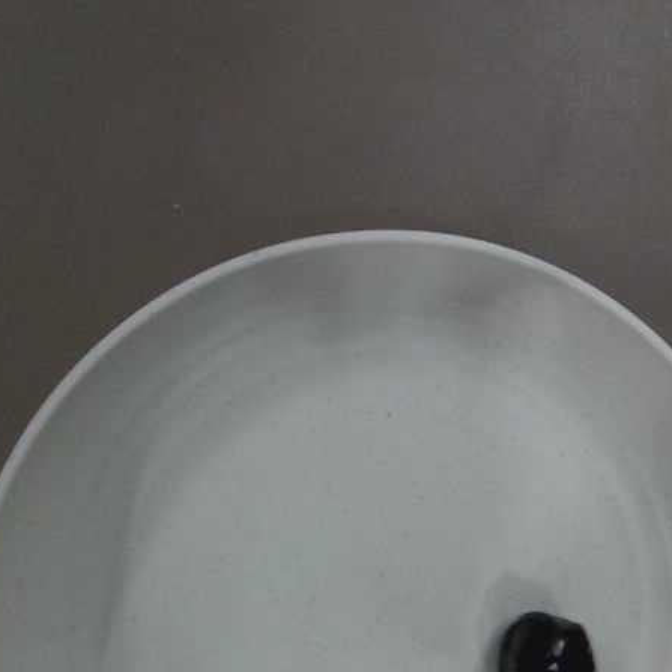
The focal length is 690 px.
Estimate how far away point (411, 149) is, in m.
0.203
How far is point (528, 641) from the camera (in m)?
0.177
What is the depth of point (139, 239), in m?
0.194
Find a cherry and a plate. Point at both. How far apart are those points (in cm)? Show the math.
Cherry: at (550, 662), depth ≈ 17.3 cm
Plate: at (358, 375), depth ≈ 19.1 cm
Difference in the image plane ≈ 8.6 cm
Depth difference = 19.1 − 17.3 = 1.8 cm
Distance = √(difference in the image plane² + depth difference²) = √(8.6² + 1.8²) = 8.8 cm
